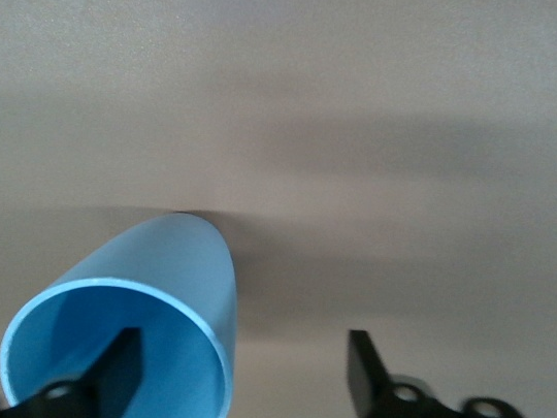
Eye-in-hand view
* **distance from point 536,68 to the cup at 149,285 (inches):** 8.4
* **depth order point 274,221 vs the cup at 149,285 - farther:** point 274,221
* **sensor-to-point 529,45 distance (inches):** 7.9
* **distance from camera to point 477,345 (inches):** 9.9
